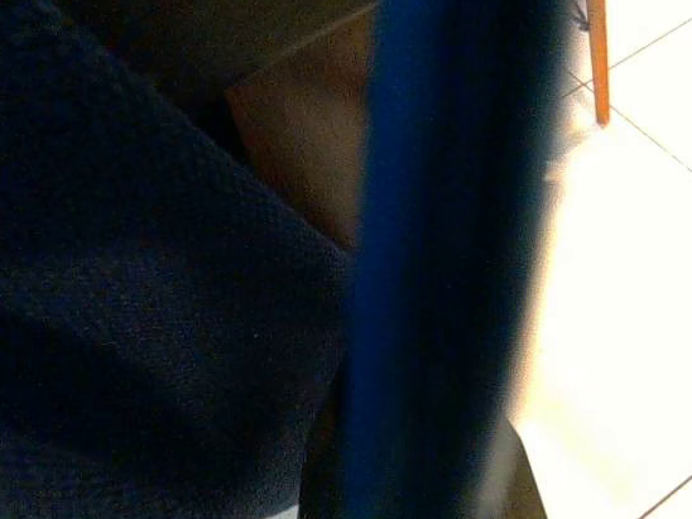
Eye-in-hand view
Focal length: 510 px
Input: From where this photo was taken, how far away is the spot at pixel <615, 457>?
Output: It's about 66.1 cm away.
Input: Tell me how far into the scene the spot at pixel <230, 184> sits, measured from the camera.
Output: Approximately 6.9 cm.
Input: Please report the distance between the lens and the spot at pixel <672, 381>.
Output: That's 69.9 cm.
Input: Camera distance of the spot at pixel <47, 286>?
Output: Maybe 6.5 cm.
Input: Find the depth of the spot at pixel <673, 249>.
Output: Looks like 79.2 cm.
